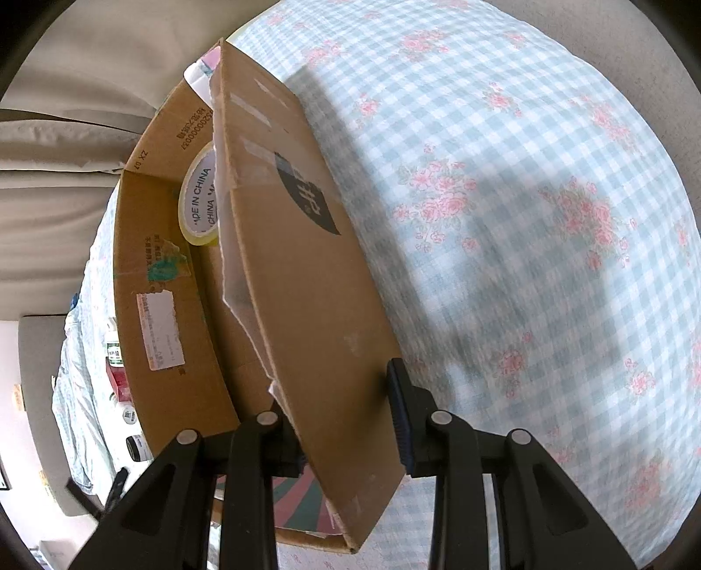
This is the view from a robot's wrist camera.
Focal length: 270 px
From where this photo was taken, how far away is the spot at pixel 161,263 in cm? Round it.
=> 21 cm
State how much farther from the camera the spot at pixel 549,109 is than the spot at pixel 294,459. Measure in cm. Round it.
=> 9 cm
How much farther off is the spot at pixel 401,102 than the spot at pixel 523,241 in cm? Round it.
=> 4 cm
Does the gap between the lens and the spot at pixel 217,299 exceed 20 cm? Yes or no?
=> yes
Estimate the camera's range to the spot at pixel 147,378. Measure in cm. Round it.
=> 16 cm
